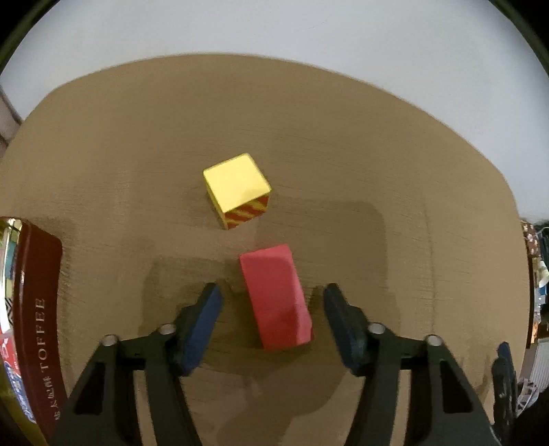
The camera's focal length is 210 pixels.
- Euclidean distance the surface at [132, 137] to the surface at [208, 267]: 15 centimetres
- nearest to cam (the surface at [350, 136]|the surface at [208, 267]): the surface at [208, 267]
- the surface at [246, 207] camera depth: 12 centimetres
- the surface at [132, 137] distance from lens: 15 centimetres
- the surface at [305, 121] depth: 18 centimetres
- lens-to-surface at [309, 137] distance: 18 centimetres
